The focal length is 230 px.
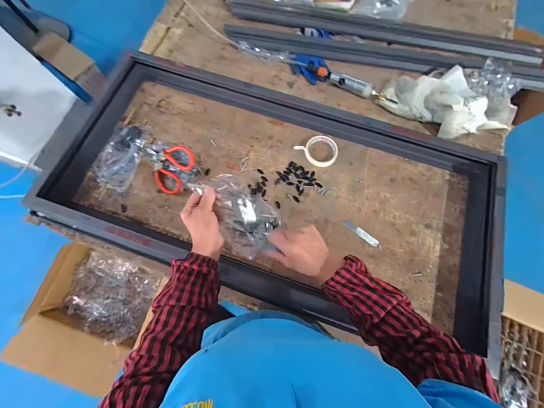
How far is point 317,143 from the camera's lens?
0.687 meters

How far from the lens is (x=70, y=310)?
1141 mm

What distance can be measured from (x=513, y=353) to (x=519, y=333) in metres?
0.108

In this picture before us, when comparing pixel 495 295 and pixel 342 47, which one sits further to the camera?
pixel 342 47

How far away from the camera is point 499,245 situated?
1.748 feet

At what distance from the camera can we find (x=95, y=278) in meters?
1.215

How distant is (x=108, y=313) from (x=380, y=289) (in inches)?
52.36

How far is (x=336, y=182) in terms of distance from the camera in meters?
0.658

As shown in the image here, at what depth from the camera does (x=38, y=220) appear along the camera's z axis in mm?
608

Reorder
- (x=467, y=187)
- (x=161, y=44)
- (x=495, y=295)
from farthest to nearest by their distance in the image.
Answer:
(x=161, y=44) → (x=467, y=187) → (x=495, y=295)

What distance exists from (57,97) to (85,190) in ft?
4.036

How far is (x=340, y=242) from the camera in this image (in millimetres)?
610

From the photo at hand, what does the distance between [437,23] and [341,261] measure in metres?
1.055

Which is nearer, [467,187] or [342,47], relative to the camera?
[467,187]

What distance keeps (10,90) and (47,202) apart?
1144mm

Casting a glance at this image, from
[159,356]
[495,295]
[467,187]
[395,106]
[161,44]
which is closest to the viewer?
[159,356]

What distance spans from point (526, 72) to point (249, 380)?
3.601 ft

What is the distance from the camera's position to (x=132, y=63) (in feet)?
2.283

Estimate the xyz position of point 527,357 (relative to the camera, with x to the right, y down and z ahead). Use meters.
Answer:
(1.211, 0.726, 1.089)

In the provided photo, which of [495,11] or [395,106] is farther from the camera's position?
[495,11]

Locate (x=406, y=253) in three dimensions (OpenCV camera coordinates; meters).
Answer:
(0.360, 0.131, 0.615)

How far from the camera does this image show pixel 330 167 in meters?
0.658

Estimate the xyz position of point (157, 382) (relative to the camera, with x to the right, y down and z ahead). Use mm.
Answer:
(-146, 228, 295)
